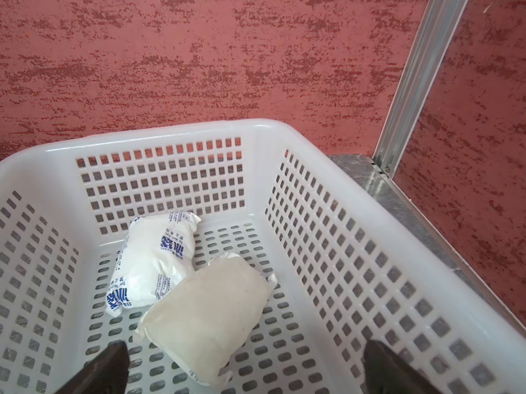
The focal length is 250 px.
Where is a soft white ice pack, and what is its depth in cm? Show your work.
Position in the image: (154, 262)
Endpoints: (142, 306), (172, 212)
Size in pixels = √((172 - 142)² + (306 - 212)²) = 99 px
Actual size ≈ 8.9 cm
Distance from the camera = focal length · actual size / size in pixels = 250 · 8.9 / 99 = 22.5 cm
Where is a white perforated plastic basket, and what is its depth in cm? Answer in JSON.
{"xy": [2, 324], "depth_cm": 15.3}
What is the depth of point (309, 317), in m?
0.210
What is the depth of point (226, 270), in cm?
21.0
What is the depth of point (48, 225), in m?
0.219
